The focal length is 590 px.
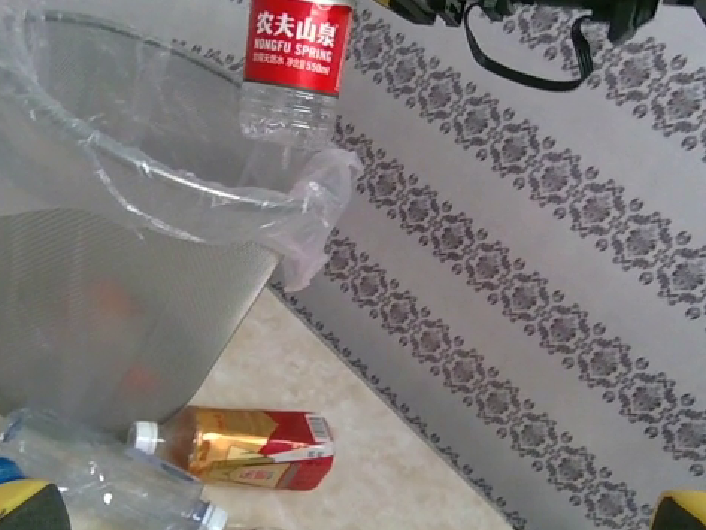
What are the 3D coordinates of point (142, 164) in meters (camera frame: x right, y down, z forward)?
(-0.121, -0.057, 0.340)

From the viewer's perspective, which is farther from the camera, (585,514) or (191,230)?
(585,514)

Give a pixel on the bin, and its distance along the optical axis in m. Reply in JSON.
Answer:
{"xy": [79, 312], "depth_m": 0.411}

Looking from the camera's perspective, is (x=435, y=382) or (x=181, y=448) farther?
(x=435, y=382)

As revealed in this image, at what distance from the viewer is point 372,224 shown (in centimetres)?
82.5

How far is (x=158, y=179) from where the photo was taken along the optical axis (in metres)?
0.345

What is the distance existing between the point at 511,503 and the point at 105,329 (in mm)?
579

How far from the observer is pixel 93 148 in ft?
1.101

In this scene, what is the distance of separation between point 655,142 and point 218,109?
45.3 centimetres

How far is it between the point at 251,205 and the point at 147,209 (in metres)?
0.062

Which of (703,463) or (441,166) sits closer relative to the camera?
(703,463)

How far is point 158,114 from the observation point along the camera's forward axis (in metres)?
0.568

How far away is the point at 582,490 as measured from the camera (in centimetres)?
70.4

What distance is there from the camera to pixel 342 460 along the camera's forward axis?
2.070ft

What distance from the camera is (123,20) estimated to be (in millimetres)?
661

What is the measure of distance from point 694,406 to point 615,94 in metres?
0.350

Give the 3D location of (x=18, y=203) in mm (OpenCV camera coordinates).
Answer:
(-211, -38, 371)

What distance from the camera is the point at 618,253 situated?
65.6 centimetres
